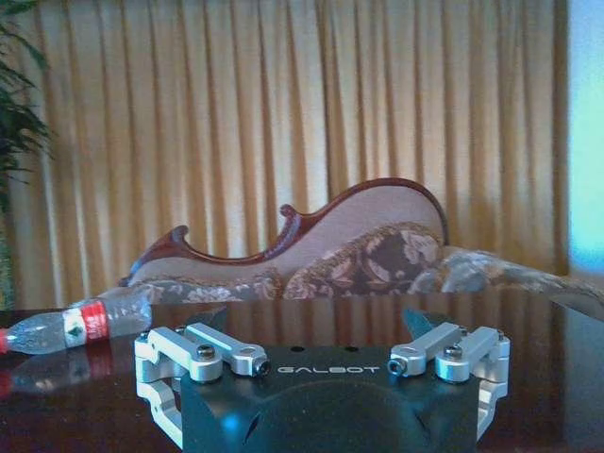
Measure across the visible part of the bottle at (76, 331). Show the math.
True size ≈ 5.4 cm
Edge pixels: (71, 308), (80, 344)
Apparent size = √((80 − 71)² + (344 − 308)²) = 37 px
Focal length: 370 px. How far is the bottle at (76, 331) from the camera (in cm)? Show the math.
Distance = focal length × true size ÷ apparent size = 370 × 5.4 ÷ 37 = 54.0 cm
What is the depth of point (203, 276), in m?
1.807
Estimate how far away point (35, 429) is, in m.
0.344
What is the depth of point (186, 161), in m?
2.412
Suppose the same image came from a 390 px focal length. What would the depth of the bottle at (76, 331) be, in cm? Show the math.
Distance = focal length × true size ÷ apparent size = 390 × 5.4 ÷ 37 = 56.9 cm
